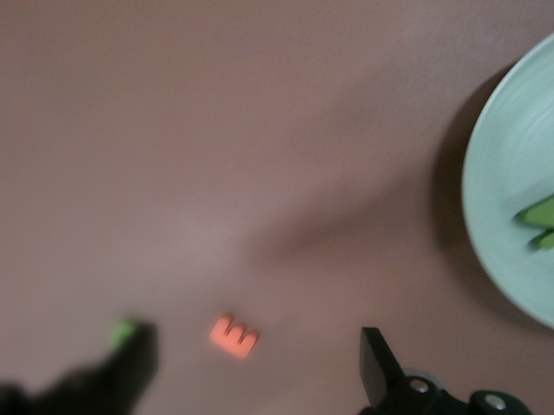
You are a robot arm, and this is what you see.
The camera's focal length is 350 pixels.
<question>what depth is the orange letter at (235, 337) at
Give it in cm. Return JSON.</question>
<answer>{"answer_cm": 25.2}</answer>
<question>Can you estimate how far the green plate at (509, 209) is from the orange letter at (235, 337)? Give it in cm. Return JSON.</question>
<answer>{"answer_cm": 21.0}</answer>
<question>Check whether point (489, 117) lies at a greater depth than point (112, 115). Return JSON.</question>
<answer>{"answer": false}</answer>
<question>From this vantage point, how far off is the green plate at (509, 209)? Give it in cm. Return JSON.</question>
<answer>{"answer_cm": 22.6}</answer>
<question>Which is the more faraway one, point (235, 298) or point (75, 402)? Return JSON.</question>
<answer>{"answer": "point (235, 298)"}</answer>
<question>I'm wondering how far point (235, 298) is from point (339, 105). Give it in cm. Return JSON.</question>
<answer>{"answer_cm": 15.8}</answer>
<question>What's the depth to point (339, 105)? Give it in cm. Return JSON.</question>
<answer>{"answer_cm": 23.7}</answer>
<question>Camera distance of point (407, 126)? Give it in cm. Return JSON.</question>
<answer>{"answer_cm": 23.3}</answer>
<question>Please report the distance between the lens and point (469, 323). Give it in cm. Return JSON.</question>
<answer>{"answer_cm": 24.0}</answer>
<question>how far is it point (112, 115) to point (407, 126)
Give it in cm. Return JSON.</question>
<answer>{"answer_cm": 21.2}</answer>
